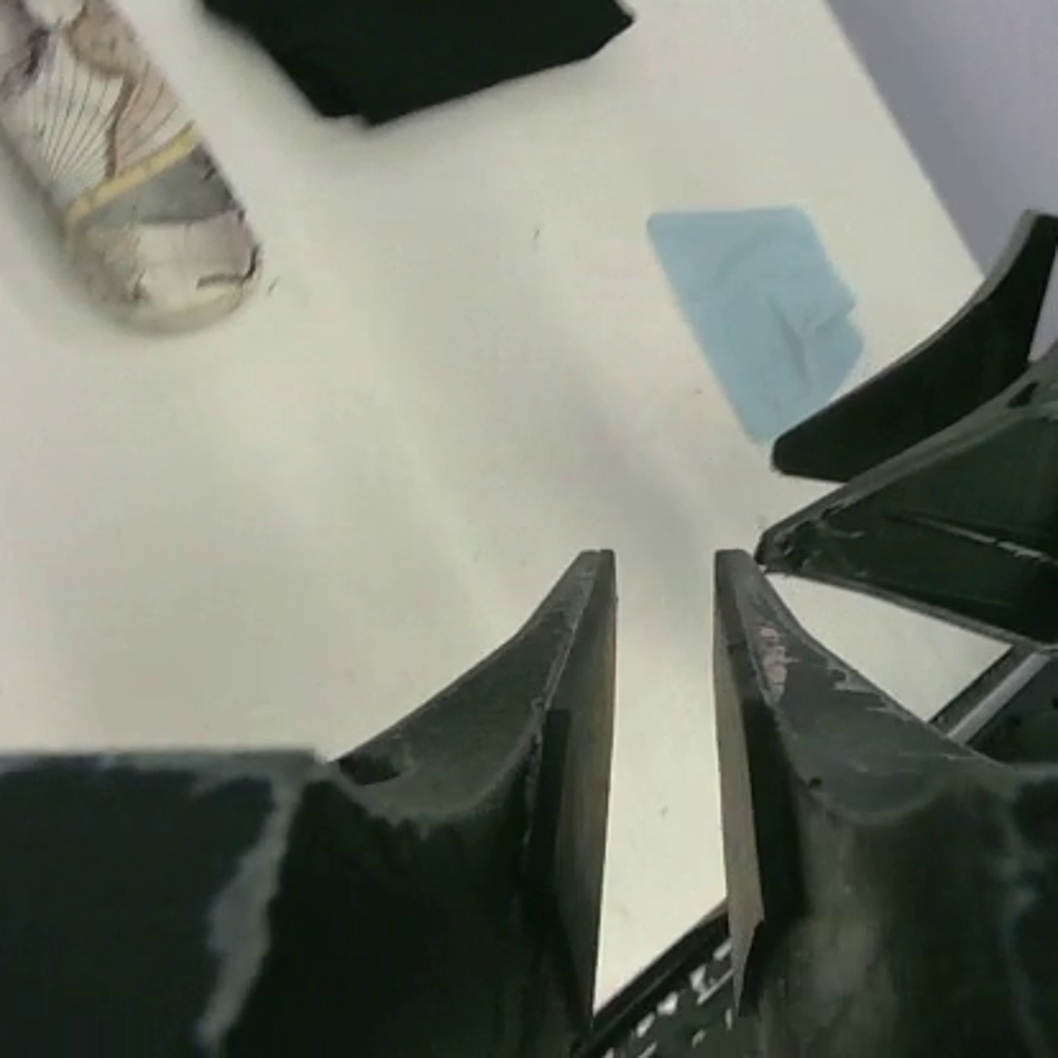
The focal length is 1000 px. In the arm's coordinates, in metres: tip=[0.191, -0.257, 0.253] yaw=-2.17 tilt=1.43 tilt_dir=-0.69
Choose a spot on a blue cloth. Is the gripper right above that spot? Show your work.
Blue cloth: at (760, 292)
Going straight down, the gripper lands at: (252, 809)
Error right in the image ≈ 0.220 m
Error up in the image ≈ 0.303 m
Image right, in the arm's axes = (cos(yaw), sin(yaw)) = (cos(-2.17), sin(-2.17)) = (-0.564, -0.826)
Image up, in the arm's axes = (-sin(yaw), cos(yaw)) = (0.826, -0.564)
Move = error right × image right + error up × image up = 0.220 × (-0.564, -0.826) + 0.303 × (0.826, -0.564) = (0.126, -0.353) m
New position = tip + move = (0.191, -0.257) + (0.126, -0.353) = (0.317, -0.610) m
Length of the move = √(0.126² + (-0.353)²) = 0.375 m
Lined up (within 0.02 m)? 0.375 ≥ 0.02, so no
